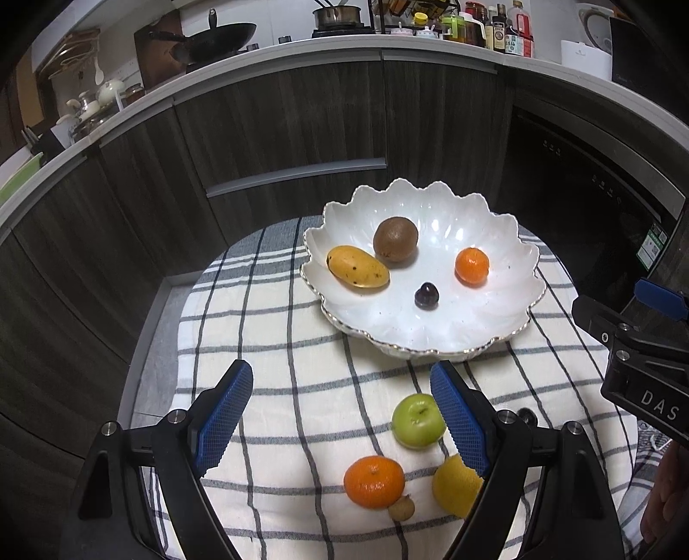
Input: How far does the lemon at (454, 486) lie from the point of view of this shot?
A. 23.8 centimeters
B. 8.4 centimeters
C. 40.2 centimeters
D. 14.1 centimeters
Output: D
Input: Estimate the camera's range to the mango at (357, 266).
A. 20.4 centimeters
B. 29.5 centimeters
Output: B
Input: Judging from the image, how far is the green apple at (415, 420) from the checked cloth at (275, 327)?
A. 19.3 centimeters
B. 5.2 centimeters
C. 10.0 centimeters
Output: A
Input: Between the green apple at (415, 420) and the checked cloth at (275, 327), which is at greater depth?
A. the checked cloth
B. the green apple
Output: A
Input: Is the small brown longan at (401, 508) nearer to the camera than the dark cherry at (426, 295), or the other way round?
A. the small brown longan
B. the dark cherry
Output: A
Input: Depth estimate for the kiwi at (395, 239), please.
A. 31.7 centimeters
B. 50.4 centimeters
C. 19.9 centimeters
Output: A
